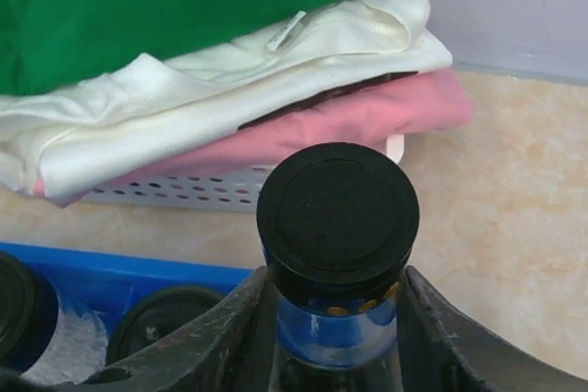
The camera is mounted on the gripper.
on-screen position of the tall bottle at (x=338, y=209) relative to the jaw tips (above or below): above
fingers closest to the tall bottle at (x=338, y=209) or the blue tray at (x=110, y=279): the tall bottle
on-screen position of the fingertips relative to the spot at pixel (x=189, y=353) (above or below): above
